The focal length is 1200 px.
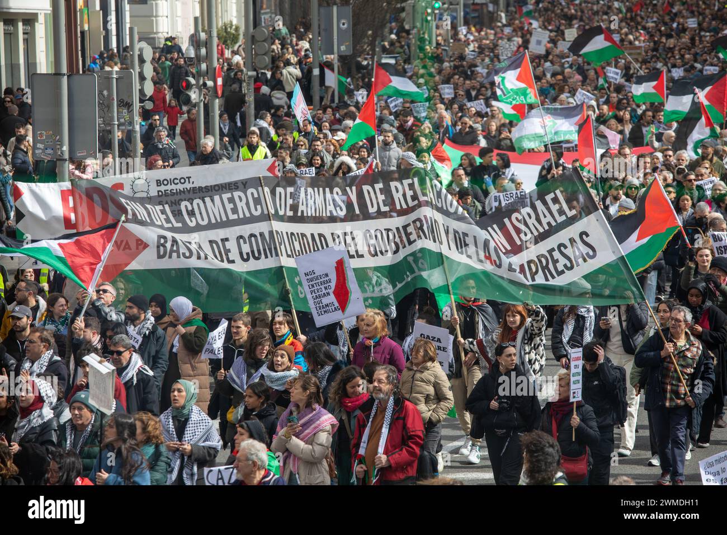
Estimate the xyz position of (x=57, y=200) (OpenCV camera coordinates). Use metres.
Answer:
(-2.63, -0.58, 10.32)

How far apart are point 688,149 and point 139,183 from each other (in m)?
11.9

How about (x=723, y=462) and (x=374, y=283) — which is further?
(x=374, y=283)

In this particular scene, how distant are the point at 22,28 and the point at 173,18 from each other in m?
19.6

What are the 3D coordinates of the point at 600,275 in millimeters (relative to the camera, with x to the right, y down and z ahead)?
(1739, 59, 8805)

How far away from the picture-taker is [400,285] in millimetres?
9523

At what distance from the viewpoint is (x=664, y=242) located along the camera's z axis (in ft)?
35.1

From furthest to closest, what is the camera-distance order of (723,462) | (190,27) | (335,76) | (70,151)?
(190,27), (335,76), (70,151), (723,462)

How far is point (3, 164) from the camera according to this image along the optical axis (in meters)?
16.7

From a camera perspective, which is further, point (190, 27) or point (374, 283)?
point (190, 27)

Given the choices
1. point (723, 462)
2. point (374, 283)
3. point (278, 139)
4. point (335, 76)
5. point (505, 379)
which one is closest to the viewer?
point (723, 462)

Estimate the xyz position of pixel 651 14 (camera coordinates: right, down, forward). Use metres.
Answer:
(14.01, -12.32, 58.53)

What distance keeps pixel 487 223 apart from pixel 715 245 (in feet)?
11.4

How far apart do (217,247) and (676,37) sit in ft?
125

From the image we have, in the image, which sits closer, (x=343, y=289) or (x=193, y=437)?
(x=193, y=437)

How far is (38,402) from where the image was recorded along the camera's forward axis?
829 cm

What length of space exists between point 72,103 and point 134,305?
12.6 ft

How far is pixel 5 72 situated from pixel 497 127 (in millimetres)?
12124

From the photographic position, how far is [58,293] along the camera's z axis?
10.6m

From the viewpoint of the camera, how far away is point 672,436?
8742mm

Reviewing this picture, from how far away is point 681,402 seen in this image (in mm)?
8758

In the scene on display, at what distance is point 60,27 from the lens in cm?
1270

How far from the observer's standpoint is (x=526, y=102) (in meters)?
21.9
